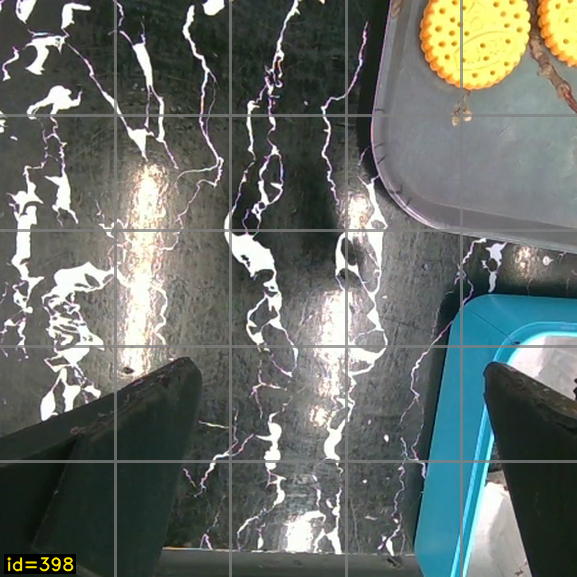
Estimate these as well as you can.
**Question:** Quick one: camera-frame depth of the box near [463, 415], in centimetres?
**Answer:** 24.5 cm.

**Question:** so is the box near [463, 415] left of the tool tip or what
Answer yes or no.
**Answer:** No.

